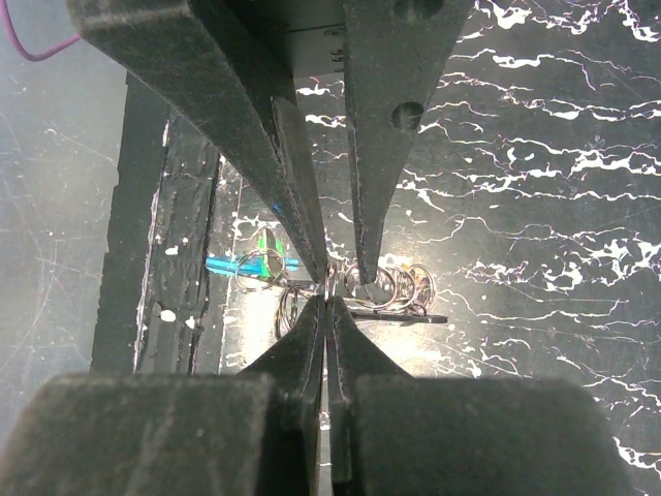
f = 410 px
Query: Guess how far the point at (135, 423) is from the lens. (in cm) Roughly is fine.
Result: ~3 cm
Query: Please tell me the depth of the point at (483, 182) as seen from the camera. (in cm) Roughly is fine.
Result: ~46 cm
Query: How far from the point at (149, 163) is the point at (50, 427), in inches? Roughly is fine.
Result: ~20 in
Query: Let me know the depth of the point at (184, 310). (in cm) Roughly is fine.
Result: ~48 cm
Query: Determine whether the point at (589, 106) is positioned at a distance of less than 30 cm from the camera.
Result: no
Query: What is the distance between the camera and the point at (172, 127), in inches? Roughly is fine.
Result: ~19 in
